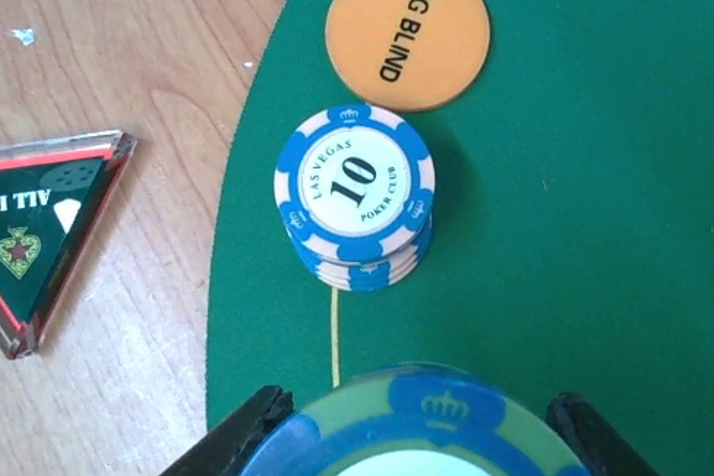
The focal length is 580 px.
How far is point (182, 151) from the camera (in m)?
0.17
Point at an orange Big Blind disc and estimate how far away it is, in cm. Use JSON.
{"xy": [407, 30], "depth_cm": 17.0}
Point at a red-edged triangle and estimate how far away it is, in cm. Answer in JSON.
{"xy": [27, 202], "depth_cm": 16.4}
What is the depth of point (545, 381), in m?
0.16
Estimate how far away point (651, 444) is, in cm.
15.5
